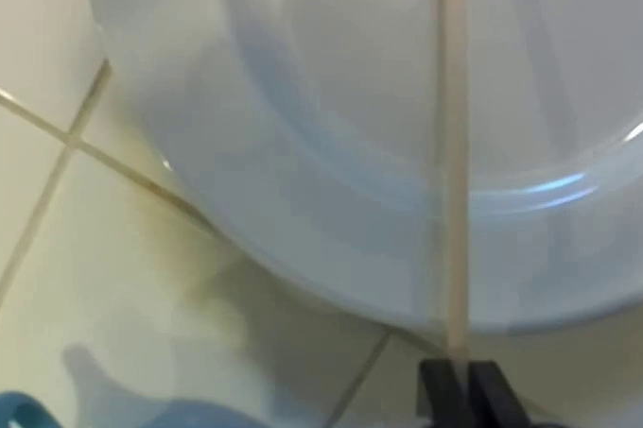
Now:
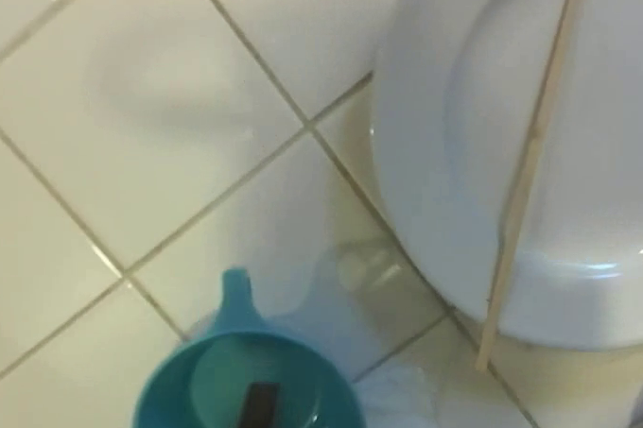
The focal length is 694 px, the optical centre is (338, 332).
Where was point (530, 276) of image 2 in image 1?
[483, 230]
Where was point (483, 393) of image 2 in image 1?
hidden
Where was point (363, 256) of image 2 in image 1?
[231, 294]
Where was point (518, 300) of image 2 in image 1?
[479, 274]
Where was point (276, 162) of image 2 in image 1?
[51, 211]
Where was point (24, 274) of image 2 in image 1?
out of view
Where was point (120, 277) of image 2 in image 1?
out of view
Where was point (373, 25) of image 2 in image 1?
out of view
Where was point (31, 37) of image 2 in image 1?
out of view
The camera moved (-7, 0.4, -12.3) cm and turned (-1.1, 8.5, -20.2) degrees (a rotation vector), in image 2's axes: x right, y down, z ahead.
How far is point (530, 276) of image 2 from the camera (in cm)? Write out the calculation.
Match in image 1: (483, 230)
Lens distortion: small
With the camera's turn undone = (483, 230) rotated by (1.1, -8.5, 20.2) degrees = (408, 257)
Parallax in x = 408 - 530 = -122 px
Pixels from centre = 408 - 338 = 70 px
Depth = (focal length * move right - pixels from centre * move ahead) / parallax = (694 * (-7) - 70 * (-12.3)) / (-122) = (-4858 - (-861)) / (-122) = -3997 / (-122) = 32.8 cm
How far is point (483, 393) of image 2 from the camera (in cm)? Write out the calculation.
Match in image 1: hidden, so can't triangulate
Depth by eye ~ 35.6 cm
